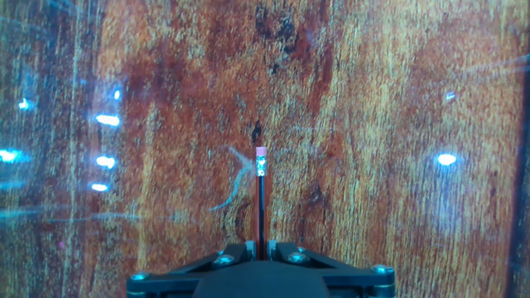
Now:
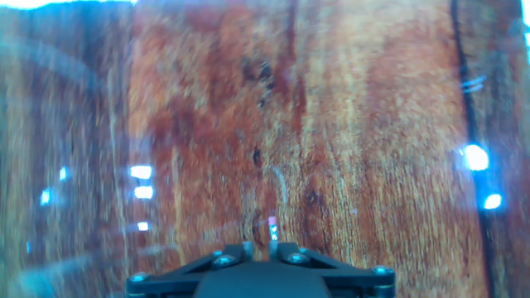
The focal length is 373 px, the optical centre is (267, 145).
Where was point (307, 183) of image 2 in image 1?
[313, 178]
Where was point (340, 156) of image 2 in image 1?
[360, 153]
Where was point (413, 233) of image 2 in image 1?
[428, 259]
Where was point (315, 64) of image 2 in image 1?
[350, 31]
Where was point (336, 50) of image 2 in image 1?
[382, 18]
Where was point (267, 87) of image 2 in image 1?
[285, 49]
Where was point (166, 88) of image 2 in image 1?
[154, 26]
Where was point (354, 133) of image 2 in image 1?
[383, 128]
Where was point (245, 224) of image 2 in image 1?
[228, 213]
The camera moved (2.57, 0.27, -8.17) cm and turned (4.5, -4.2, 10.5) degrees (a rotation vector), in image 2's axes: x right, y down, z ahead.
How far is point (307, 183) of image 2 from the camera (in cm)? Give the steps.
Match in image 1: (313, 178)
Lens distortion: small
Without the rotation = (313, 178) rotated by (-4.5, 4.2, -10.5) degrees = (350, 197)
Disparity in x = 350 − 307 = 43 px
Pixels from centre = 350 − 267 = 83 px
Depth = (focal length × move right − pixels from centre × move ahead) ÷ disparity = (373 × 2.57 − 83 × (-8.17)) ÷ 43 = (958.61 − (-678.11)) ÷ 43 = 1636.72 ÷ 43 = 38.1 cm
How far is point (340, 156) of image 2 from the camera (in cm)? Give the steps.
Match in image 1: (360, 153)
Lens distortion: small
Without the rotation = (360, 153) rotated by (-4.5, 4.2, -10.5) degrees = (392, 163)
Disparity in x = 392 − 340 = 52 px
Pixels from centre = 392 − 267 = 125 px
Depth = (focal length × move right − pixels from centre × move ahead) ÷ disparity = (373 × 2.57 − 125 × (-8.17)) ÷ 52 = (958.61 − (-1021.25)) ÷ 52 = 1979.86 ÷ 52 = 38.1 cm
